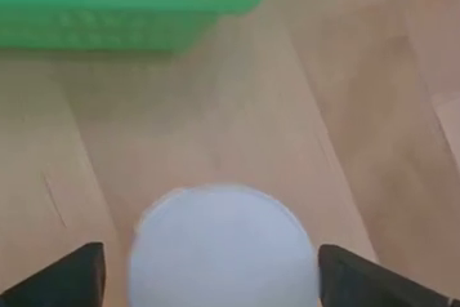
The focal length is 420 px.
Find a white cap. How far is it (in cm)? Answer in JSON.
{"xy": [222, 257], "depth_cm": 9.4}
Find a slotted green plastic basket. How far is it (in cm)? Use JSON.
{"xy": [76, 8], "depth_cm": 10.8}
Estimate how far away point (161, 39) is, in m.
0.142
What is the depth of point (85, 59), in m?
0.160
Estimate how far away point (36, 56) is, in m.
0.158
